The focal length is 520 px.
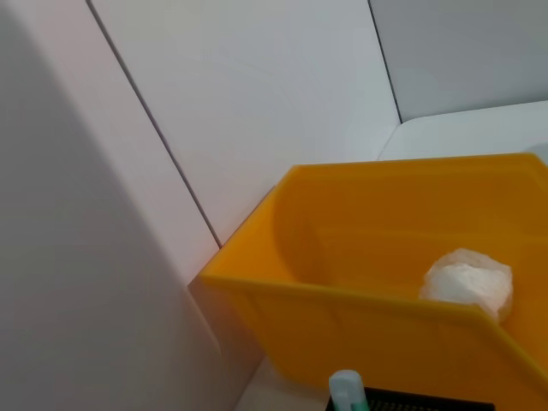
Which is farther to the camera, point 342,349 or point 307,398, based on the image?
point 307,398

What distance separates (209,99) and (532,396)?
281 millimetres

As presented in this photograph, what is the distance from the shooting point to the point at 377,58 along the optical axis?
654 millimetres

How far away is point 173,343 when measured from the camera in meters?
0.359

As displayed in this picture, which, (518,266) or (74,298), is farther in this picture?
(518,266)

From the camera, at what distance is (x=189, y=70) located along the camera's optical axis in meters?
0.377

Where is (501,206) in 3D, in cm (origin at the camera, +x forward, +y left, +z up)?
(34.5, -15.2, 0.1)

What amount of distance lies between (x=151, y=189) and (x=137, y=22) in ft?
0.355

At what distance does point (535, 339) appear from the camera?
1.134 ft

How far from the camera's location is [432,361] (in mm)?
281

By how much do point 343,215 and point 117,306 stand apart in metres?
0.185

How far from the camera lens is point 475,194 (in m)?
0.349

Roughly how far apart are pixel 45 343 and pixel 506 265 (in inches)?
11.55

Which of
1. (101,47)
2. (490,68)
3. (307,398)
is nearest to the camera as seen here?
(101,47)

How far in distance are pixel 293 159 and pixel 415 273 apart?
0.154 metres

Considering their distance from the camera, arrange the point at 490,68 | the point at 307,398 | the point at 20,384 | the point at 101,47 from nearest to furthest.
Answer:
the point at 20,384 → the point at 101,47 → the point at 307,398 → the point at 490,68

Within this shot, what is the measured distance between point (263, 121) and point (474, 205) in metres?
0.187

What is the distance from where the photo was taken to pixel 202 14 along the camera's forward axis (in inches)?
15.39

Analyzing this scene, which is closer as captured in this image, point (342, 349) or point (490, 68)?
point (342, 349)

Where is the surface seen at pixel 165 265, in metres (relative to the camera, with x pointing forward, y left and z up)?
(0.355, 0.070, -0.039)

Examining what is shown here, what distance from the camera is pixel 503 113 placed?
24.29 inches

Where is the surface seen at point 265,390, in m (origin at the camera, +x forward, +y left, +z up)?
(0.403, 0.002, -0.140)

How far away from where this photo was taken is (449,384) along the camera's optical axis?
0.288 m
